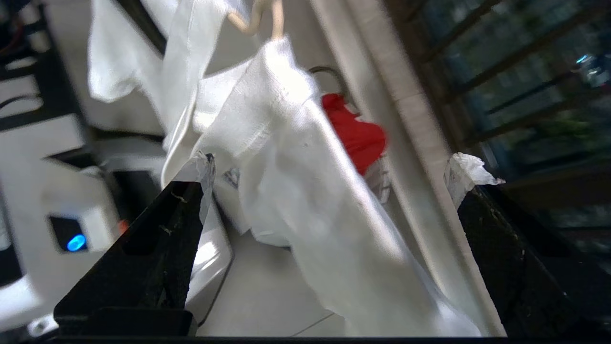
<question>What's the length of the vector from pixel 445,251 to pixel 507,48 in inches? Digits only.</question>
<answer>22.6</answer>
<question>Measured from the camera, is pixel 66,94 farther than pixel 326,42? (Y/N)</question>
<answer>N</answer>
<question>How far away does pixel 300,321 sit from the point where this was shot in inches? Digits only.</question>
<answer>37.1</answer>
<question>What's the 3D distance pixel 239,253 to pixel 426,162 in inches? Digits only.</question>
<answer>22.7</answer>
